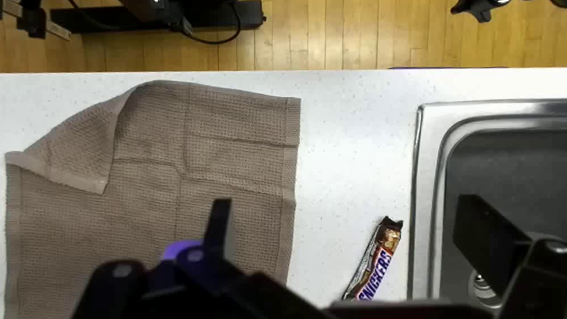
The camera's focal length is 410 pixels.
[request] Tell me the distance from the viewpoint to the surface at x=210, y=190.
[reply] 0.508 m
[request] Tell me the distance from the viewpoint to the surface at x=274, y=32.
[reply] 1.335 m
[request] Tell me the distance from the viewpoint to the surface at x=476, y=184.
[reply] 0.618 m
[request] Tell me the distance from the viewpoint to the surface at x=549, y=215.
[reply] 0.651 m
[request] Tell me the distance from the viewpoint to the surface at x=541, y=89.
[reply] 0.558 m
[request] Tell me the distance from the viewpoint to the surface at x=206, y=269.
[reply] 0.104 m
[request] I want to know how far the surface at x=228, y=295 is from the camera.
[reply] 0.092 m
